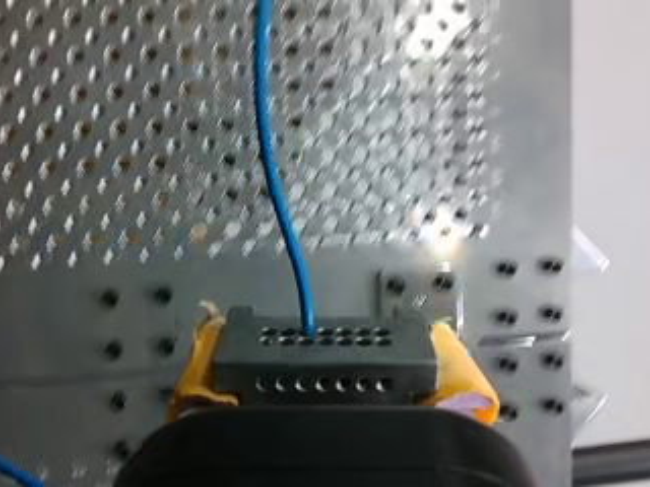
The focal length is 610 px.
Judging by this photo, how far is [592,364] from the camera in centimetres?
43.4

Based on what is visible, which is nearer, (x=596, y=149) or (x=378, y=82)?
(x=378, y=82)

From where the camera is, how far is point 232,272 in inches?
14.33

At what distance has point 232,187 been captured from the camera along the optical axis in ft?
1.181

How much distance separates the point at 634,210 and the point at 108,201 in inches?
13.27

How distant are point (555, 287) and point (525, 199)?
0.060 meters

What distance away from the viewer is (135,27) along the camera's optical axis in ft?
1.132

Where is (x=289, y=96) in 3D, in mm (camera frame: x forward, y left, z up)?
(359, 21, 86)

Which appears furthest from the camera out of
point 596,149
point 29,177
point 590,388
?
point 590,388

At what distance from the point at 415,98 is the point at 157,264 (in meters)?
0.183

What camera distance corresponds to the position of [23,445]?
35.5 centimetres

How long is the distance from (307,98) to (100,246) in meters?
0.148

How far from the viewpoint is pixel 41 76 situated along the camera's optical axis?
34.1cm

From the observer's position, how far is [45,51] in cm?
34.0

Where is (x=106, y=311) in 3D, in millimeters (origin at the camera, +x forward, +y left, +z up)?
(356, 128, -40)

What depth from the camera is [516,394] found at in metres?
0.394

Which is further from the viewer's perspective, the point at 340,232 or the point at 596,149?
the point at 596,149
